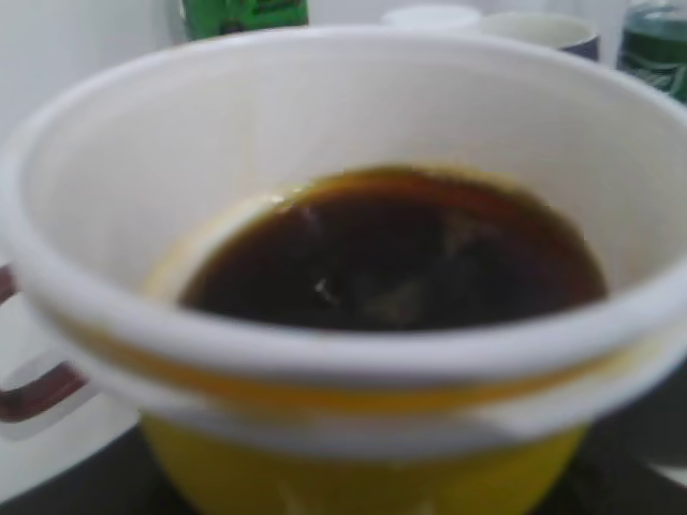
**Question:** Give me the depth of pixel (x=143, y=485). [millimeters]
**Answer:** 67 millimeters

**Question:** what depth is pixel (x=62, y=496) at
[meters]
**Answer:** 0.064 meters

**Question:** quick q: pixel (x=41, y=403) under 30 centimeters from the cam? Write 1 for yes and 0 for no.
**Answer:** 1

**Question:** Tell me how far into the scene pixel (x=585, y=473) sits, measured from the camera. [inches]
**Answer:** 2.8 inches

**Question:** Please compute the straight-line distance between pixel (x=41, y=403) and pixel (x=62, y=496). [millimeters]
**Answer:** 138 millimeters

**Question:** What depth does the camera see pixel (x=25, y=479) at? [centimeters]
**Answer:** 17.9 centimeters

